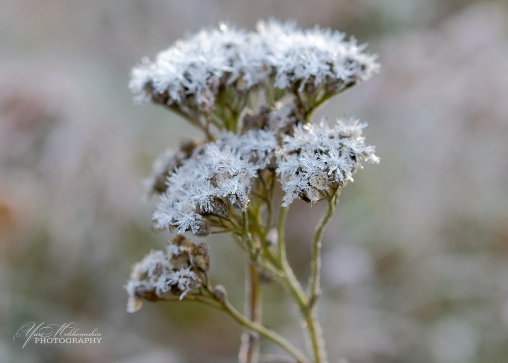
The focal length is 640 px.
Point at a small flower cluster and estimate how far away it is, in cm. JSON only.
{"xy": [251, 66], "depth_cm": 13.8}
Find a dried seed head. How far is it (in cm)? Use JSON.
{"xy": [200, 258], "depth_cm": 13.4}
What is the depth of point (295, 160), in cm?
12.2
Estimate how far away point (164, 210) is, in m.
0.129
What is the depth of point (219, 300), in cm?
13.9
